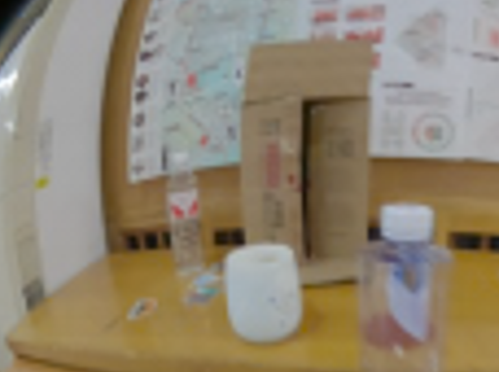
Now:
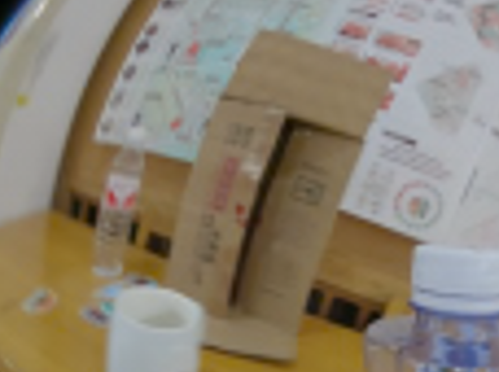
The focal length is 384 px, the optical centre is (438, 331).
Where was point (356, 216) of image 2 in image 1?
[384, 157]
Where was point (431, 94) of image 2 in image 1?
[409, 43]
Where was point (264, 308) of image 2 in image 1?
[334, 248]
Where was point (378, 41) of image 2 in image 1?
[349, 17]
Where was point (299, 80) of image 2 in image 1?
[300, 71]
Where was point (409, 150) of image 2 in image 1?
[409, 92]
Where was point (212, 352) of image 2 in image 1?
[304, 289]
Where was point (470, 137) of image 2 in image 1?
[455, 65]
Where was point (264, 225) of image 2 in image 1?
[314, 185]
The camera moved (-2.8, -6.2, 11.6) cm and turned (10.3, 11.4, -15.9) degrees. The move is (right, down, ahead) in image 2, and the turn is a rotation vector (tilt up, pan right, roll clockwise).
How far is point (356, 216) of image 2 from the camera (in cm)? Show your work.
Same point in image 1: (384, 157)
Lens distortion: too large to triangulate
Estimated depth ~ 64.5 cm
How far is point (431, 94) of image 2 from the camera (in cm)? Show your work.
Same point in image 1: (409, 43)
Lens distortion: too large to triangulate
Estimated depth ~ 58.5 cm
